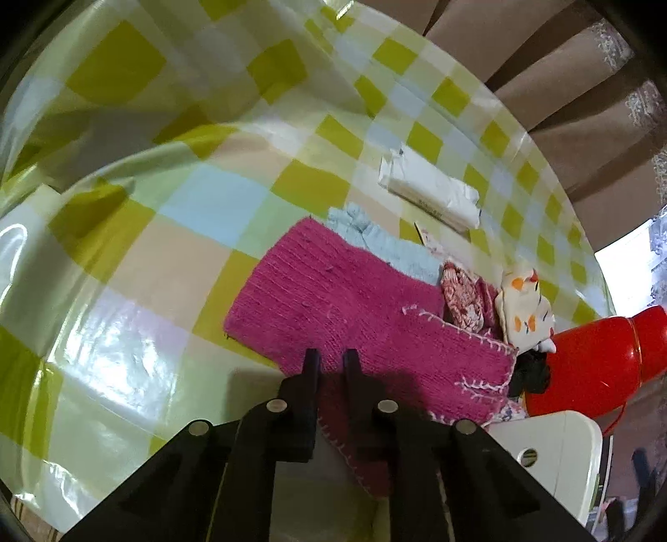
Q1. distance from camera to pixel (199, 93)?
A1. 14.2 centimetres

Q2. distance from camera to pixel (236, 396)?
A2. 11.0 centimetres

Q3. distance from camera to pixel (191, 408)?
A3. 9.7 centimetres

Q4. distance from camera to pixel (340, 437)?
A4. 10.1 centimetres

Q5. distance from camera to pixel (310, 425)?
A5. 7.1 centimetres

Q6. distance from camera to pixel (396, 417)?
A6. 7.0 centimetres

